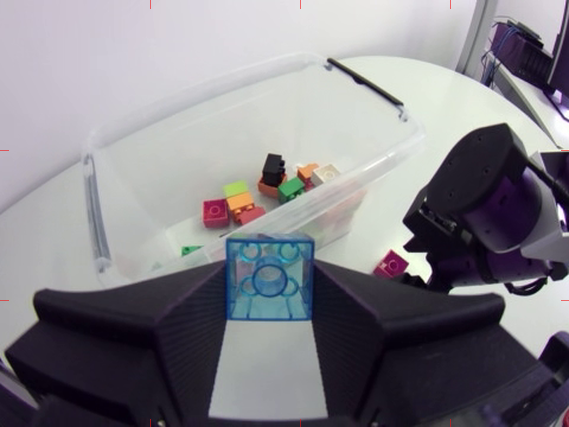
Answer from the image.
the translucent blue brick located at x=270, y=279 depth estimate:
3.8 inches
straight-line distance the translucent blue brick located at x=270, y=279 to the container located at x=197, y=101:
8.9 inches
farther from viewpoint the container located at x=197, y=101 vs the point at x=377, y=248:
The point at x=377, y=248
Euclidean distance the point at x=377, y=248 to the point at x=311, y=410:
8.7 inches
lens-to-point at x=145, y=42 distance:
14.1 inches
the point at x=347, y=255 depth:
13.3 inches
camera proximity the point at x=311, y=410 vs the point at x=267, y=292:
The point at x=267, y=292
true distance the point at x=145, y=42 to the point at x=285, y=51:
12.8 inches
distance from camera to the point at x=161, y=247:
11.6 inches
